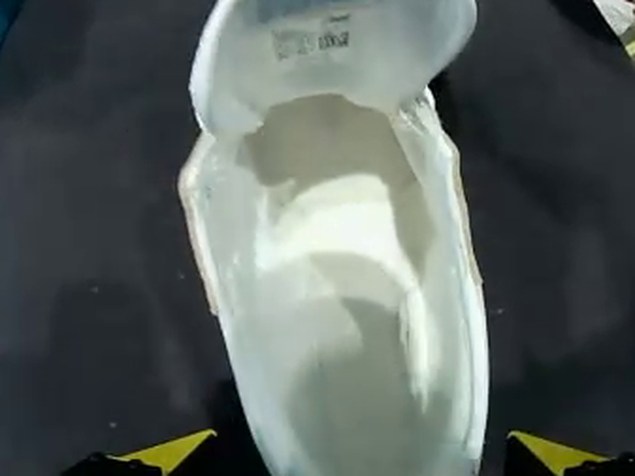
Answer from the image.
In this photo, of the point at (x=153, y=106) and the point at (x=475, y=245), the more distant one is the point at (x=153, y=106).
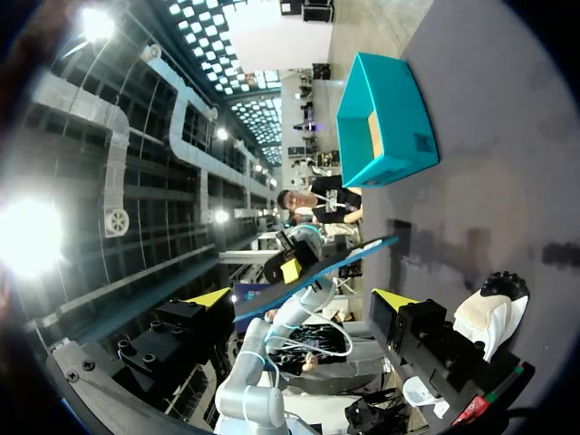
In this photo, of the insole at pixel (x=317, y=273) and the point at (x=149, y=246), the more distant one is the point at (x=149, y=246).
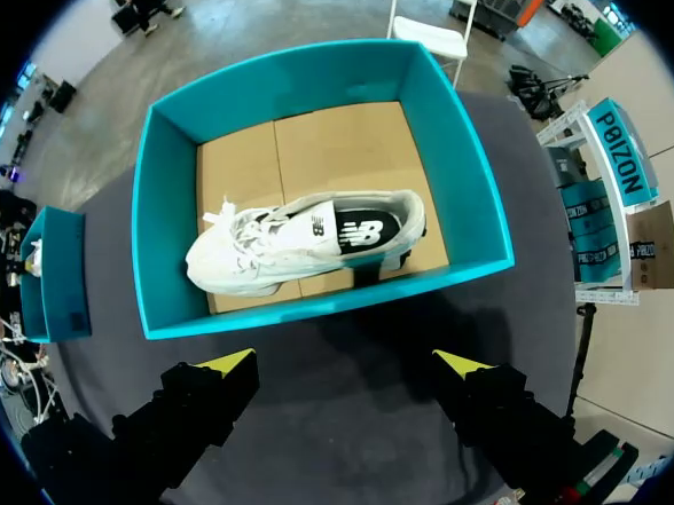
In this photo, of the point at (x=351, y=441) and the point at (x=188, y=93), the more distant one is the point at (x=351, y=441).
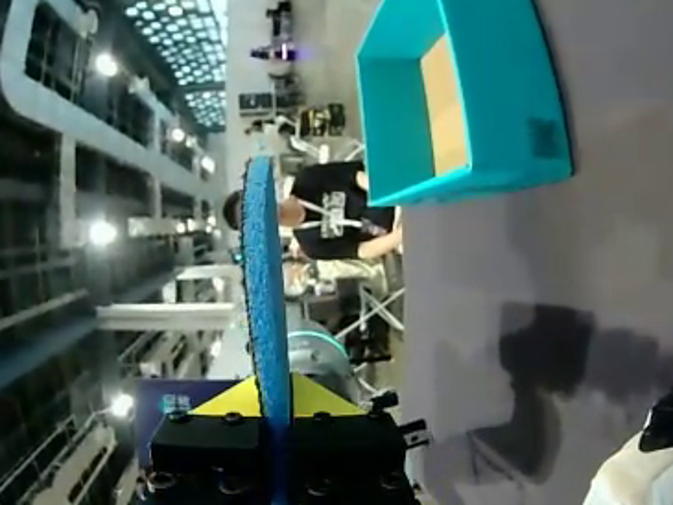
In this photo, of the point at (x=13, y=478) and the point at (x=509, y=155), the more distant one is the point at (x=13, y=478).
